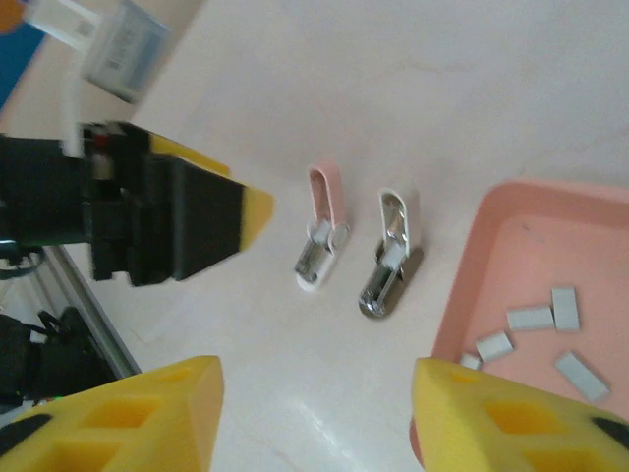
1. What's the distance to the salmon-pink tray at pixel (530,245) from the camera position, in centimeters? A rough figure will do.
26 cm
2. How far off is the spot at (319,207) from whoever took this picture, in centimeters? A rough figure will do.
32 cm
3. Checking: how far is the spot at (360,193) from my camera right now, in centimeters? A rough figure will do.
34 cm
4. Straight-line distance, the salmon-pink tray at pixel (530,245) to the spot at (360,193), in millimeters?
142 mm
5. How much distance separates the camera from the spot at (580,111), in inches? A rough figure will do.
11 in
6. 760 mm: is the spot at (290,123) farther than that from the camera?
nope
